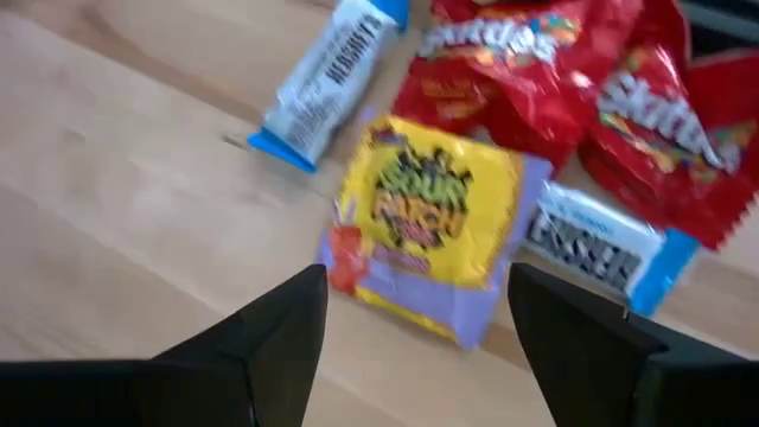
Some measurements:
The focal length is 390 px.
Suppose a sheet of paper hides the photo's left half. Would most of the red candy packet @ column 510, row 69 be hidden?
(1) yes
(2) no
Answer:
2
Which thirds line would the red candy packet @ column 510, row 69 have to cross the centre of the frame to reach: right or left?
(1) left
(2) right
Answer:
1
